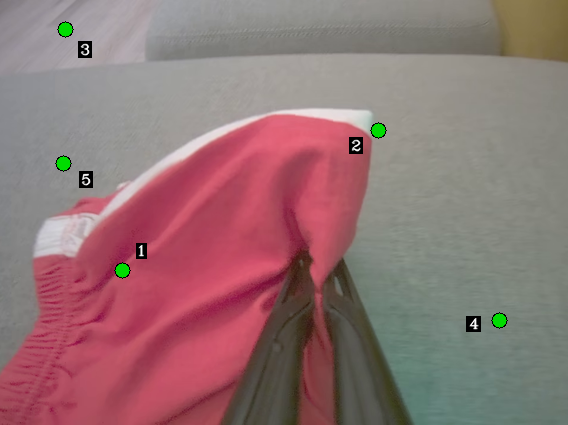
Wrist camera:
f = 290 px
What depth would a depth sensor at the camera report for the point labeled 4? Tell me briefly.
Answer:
128 mm.
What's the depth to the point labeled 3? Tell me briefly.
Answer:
Maybe 1468 mm.
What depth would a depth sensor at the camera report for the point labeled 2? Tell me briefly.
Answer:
212 mm or so.
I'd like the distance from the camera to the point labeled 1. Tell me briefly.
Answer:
Roughly 118 mm.
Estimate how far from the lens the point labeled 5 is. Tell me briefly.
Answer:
It's roughly 232 mm from the lens.
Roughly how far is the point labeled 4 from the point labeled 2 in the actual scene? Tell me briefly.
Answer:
~146 mm
